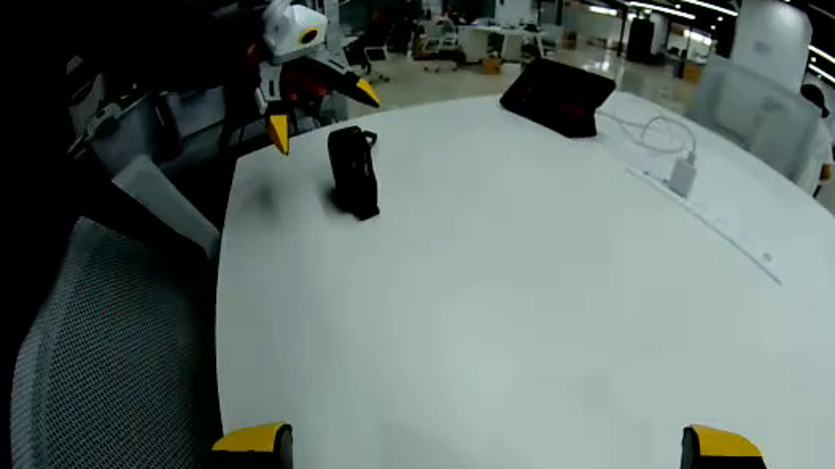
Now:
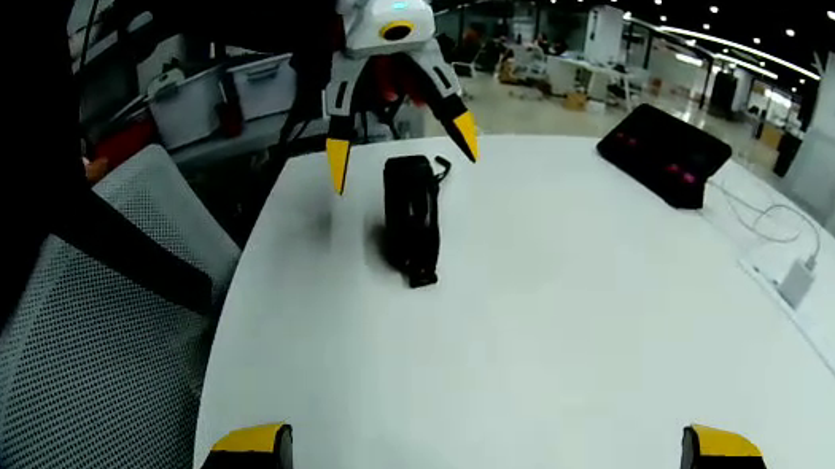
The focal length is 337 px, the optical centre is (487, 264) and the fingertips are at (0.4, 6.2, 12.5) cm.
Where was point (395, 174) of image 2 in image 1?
[336, 142]
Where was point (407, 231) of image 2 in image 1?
[352, 180]
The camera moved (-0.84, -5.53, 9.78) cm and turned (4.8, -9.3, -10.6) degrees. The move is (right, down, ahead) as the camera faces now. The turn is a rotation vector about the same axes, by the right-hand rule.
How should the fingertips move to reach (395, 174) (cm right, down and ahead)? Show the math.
Same point in image 1: (336, 142)
Lens distortion: too large to triangulate
Depth: about 27.4 cm
Right of the camera: about -7.9 cm
Down from the camera: about -7.7 cm
From the fingertips = (right, down, depth) - fingertips = (-7.9, -7.7, 27.4) - (0.4, 6.2, 12.5) = (-8.3, -13.9, 14.9) cm
Is that point where the fingertips would close? no
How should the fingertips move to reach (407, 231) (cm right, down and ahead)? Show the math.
Same point in image 1: (352, 180)
Lens distortion: too large to triangulate
Depth: about 27.5 cm
Right of the camera = (x - centre x) * depth / focal length = (407 - 487) * 27.5 / 337 = -6.5 cm
Down from the camera = (y - centre y) * depth / focal length = (231 - 264) * 27.5 / 337 = -2.7 cm
From the fingertips = (right, down, depth) - fingertips = (-6.5, -2.7, 27.5) - (0.4, 6.2, 12.5) = (-6.9, -8.9, 15.0) cm
Is that point where the fingertips would close? no
